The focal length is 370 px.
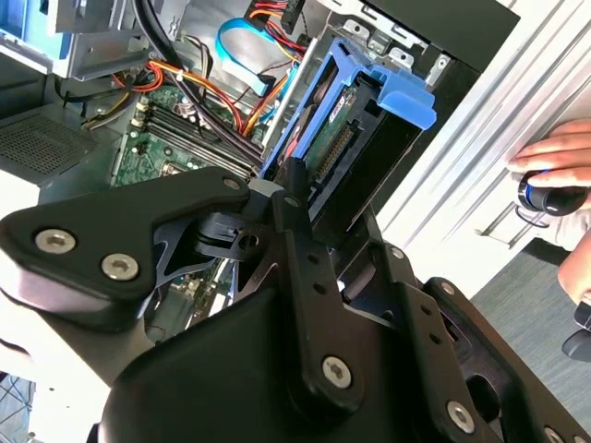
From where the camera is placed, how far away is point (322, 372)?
63mm

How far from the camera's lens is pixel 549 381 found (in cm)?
180.9

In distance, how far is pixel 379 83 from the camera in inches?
4.91

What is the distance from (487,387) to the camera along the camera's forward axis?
9.7cm

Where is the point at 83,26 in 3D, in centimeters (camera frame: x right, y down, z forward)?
(-14.6, -13.3, 24.9)

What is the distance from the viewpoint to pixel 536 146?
400 mm

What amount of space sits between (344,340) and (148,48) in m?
0.395

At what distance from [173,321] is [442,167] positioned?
37.8 cm

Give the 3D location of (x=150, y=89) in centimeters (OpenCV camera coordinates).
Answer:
(-14.9, -13.4, 37.3)

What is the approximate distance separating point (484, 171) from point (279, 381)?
0.444m

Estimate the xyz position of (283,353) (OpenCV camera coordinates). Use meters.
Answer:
(-0.002, 0.027, 0.072)

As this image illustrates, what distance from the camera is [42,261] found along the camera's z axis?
0.204 ft

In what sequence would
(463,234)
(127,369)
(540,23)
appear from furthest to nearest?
(463,234), (540,23), (127,369)

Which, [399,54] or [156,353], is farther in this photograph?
[399,54]

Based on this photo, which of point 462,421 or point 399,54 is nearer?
point 462,421

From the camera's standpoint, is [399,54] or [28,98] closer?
[399,54]

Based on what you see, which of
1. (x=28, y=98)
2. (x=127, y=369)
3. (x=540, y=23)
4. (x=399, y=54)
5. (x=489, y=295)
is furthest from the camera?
(x=489, y=295)

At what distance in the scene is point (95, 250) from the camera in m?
0.069

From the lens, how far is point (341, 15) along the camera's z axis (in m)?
0.246

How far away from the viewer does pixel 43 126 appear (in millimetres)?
381

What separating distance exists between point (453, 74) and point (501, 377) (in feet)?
0.647

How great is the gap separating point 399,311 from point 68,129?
16.90 inches

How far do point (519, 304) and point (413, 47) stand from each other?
169.5 cm
